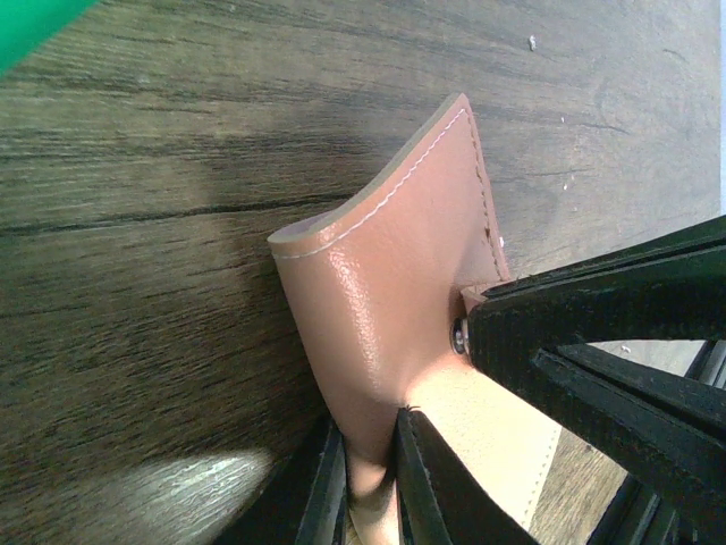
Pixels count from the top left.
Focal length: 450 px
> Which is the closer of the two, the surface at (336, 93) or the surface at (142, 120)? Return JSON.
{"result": "surface at (142, 120)"}
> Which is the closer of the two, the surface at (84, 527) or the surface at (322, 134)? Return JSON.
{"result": "surface at (84, 527)"}
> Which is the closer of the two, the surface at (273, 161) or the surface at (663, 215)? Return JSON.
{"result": "surface at (273, 161)"}
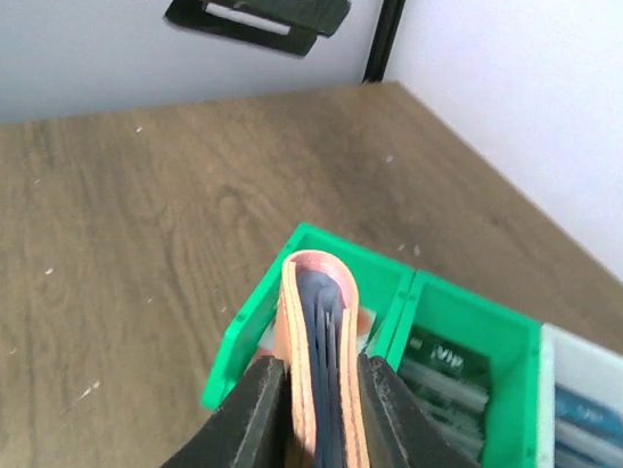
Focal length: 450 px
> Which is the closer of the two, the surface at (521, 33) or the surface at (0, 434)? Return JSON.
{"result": "surface at (0, 434)"}
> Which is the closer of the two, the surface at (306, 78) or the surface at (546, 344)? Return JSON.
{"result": "surface at (546, 344)"}
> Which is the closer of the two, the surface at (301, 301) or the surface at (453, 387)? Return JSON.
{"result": "surface at (301, 301)"}
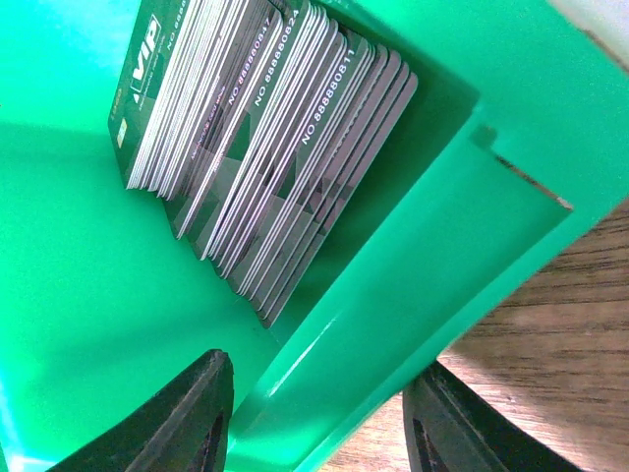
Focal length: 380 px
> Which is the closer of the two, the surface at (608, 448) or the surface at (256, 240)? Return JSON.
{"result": "surface at (608, 448)"}
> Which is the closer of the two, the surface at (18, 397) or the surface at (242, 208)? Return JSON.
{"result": "surface at (18, 397)"}
